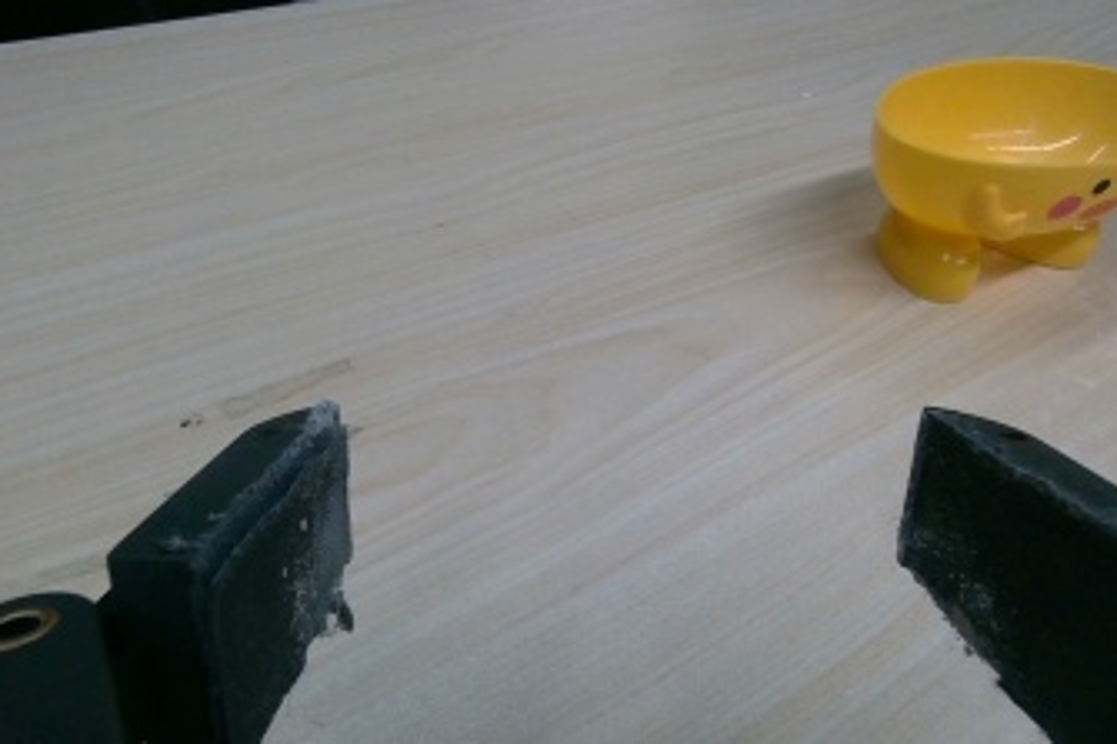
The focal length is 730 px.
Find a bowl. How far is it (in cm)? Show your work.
Location: (1021, 141)
Endpoints: (1035, 56), (1043, 263)
Span in the image = sqrt((1043 - 1035)**2 + (263 - 56)**2) = 207 px
True span ~ 8.2 cm
Distance = focal length * true span / span in the image = 730 * 8.2 / 207 = 28.9 cm
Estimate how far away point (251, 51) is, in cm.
38.6
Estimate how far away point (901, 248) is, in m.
0.268
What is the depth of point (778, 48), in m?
0.420
